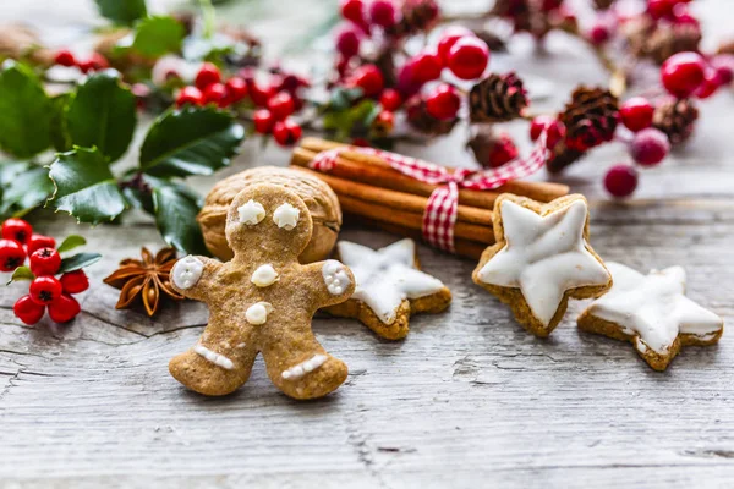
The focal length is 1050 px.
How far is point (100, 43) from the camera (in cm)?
35.3
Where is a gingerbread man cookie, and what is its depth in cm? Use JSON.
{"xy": [262, 302], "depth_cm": 24.5}
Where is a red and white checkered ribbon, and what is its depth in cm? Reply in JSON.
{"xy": [445, 182], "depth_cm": 28.9}
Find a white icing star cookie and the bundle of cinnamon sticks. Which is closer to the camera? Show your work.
White icing star cookie: at (651, 314), depth ≈ 25.6 cm
Bundle of cinnamon sticks: at (409, 194), depth ≈ 28.9 cm
Comparison: 25.6 < 28.9
Answer: white icing star cookie
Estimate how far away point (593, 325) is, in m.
0.261
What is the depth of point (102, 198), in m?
0.268
